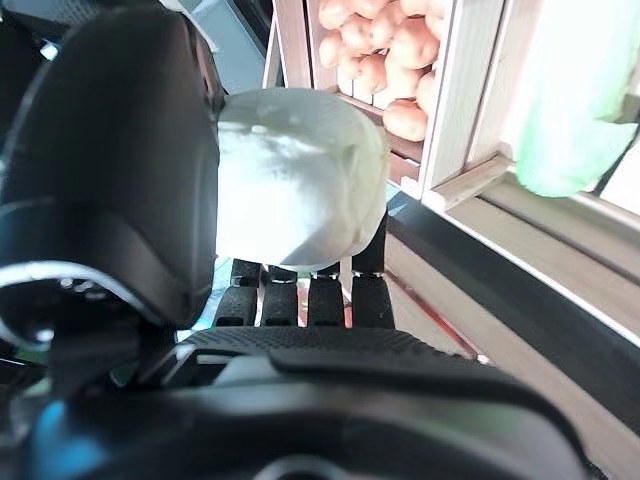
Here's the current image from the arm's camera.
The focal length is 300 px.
In three-dimensional space, how far apart are the surface at (256, 74) and the surface at (534, 263)? Measure in cm. -> ~162.2 centimetres
At what distance from the camera does the surface at (613, 371) appear? Measure in cm. -> ~29.1 centimetres
From this vantage point, how far off is the surface at (479, 206)? Measure in cm. -> ~41.0 centimetres
If you measured from the camera, would the surface at (534, 263) or the surface at (256, 74) be closer? -> the surface at (534, 263)
Order the surface at (422, 112) and the surface at (531, 73) by distance to the camera: which is closest? -> the surface at (531, 73)
Depth reading at the surface at (428, 250)? Measure in cm. -> ~42.4 centimetres
